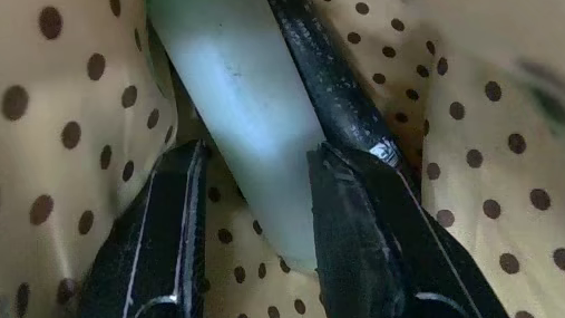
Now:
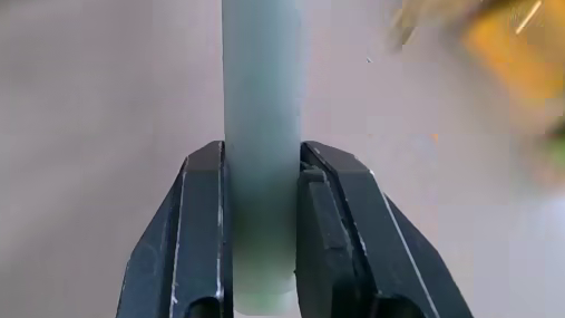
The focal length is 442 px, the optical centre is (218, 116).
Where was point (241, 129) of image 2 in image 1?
moved
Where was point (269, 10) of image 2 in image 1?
moved
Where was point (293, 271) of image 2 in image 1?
on the gripper
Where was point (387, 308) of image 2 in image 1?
on the gripper
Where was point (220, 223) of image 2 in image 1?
on the gripper
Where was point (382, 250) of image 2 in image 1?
on the gripper
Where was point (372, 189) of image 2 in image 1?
on the gripper
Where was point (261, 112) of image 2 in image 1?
moved
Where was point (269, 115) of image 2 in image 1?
moved
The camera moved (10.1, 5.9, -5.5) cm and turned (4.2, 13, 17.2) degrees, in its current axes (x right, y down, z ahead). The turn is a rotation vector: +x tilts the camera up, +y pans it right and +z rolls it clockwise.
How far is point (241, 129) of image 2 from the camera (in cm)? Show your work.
In image 1: it moved, so can't triangulate
Estimated depth ≈ 8.2 cm
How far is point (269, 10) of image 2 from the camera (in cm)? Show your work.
In image 1: it moved, so can't triangulate
Estimated depth ≈ 7.8 cm
